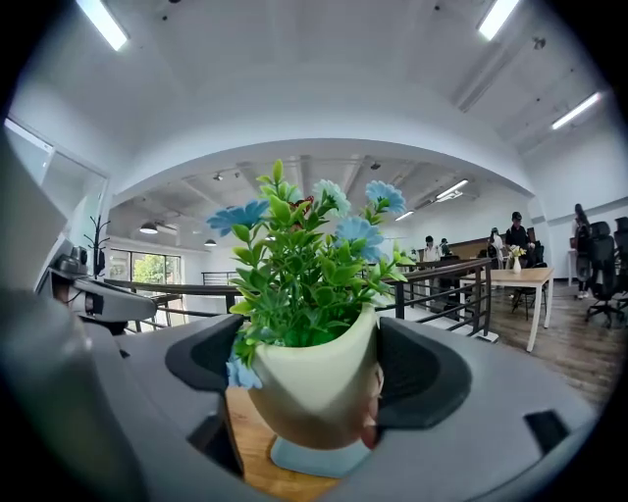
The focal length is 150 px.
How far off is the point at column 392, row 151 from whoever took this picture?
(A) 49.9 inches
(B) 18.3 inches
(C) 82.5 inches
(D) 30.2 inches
A
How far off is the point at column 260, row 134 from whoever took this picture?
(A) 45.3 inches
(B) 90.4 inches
A
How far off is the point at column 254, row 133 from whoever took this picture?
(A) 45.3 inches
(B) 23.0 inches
A
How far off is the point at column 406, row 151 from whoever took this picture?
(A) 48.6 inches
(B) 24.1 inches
A
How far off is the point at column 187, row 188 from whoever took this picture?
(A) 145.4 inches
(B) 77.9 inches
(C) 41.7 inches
A
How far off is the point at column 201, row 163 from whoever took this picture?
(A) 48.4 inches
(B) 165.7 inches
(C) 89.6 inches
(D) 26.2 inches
A
